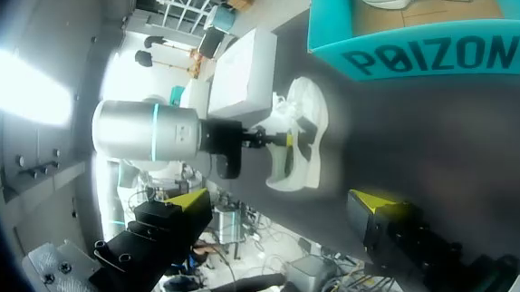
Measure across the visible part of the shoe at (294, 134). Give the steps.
Real size: about 23.2 cm
Endpoints: (288, 94), (303, 186)
Size in pixels = sqrt((303 - 288)^2 + (186 - 94)^2) = 93 px
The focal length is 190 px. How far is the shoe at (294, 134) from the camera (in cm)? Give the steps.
Distance from the camera = focal length * real size / size in pixels = 190 * 23.2 / 93 = 47.4 cm
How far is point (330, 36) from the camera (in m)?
0.355
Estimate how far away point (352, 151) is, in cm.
39.1
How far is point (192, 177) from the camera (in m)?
3.359
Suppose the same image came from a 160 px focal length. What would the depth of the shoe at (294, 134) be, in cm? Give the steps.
Distance from the camera = focal length * real size / size in pixels = 160 * 23.2 / 93 = 39.9 cm
